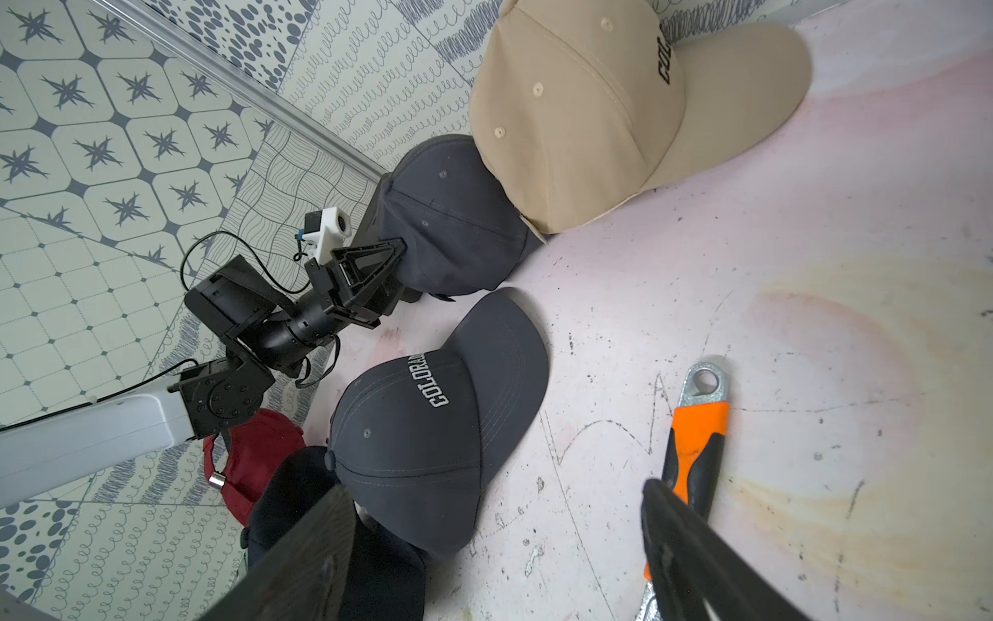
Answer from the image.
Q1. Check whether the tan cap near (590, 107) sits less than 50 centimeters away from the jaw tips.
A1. yes

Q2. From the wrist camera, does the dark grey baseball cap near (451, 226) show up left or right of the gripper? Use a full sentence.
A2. To bring the tool in line with the dark grey baseball cap near (451, 226), nudge it left.

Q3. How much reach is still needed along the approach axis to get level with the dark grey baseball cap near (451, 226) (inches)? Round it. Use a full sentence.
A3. For the fingertips to be even with the dark grey baseball cap near (451, 226), the arm must advance 11 inches.

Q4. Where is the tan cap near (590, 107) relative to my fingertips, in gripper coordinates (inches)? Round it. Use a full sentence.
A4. The TCP reaches the tan cap near (590, 107) after a tool-frame translation of 3 inches right, 4 inches up and 8 inches forward.

